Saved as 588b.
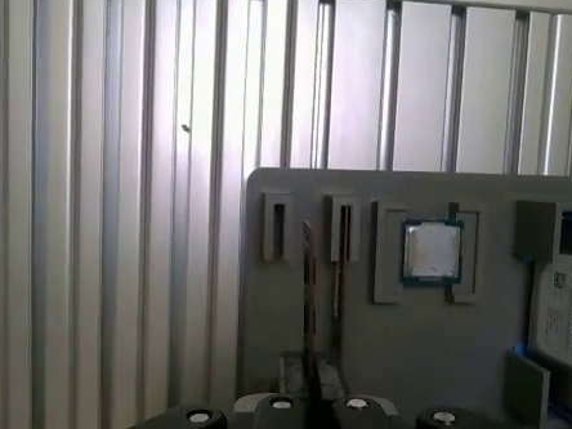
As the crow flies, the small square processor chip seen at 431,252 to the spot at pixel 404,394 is 8.8cm.
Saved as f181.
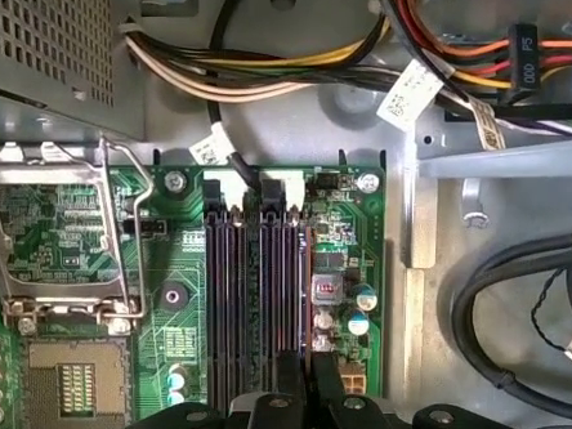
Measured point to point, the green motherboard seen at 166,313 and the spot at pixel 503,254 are 13.6cm apart.
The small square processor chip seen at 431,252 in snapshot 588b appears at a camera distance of 28.8cm.
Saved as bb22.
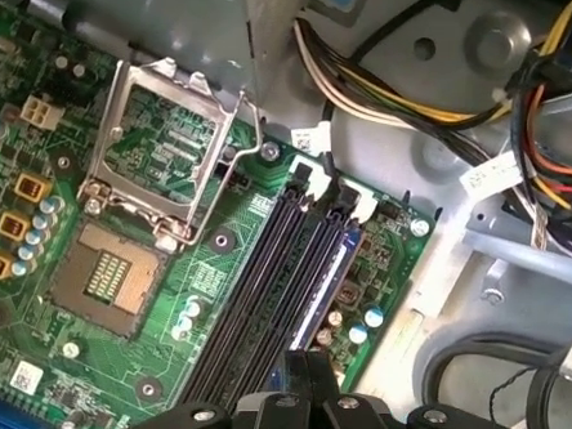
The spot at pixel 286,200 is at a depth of 21.1cm.
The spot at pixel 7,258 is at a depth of 21.0cm.
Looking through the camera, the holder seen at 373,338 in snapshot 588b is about 30.0cm away.
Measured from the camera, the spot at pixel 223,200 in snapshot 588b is 29.5cm away.
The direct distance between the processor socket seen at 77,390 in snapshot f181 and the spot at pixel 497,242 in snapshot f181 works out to 17.7cm.
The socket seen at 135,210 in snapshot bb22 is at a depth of 20.8cm.
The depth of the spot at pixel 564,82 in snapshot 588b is 31.2cm.
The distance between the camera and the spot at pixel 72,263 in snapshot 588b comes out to 28.8cm.
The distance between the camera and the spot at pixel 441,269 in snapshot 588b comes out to 28.9cm.
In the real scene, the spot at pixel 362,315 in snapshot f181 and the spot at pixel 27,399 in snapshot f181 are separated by 13.2cm, point to point.
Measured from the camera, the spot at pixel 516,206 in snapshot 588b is 30.3cm away.
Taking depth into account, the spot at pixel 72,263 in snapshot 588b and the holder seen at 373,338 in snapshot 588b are 18.0cm apart.
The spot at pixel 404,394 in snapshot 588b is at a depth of 30.3cm.
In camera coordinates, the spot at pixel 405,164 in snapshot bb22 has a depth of 22.9cm.
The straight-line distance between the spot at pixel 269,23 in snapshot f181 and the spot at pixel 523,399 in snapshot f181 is 17.9cm.
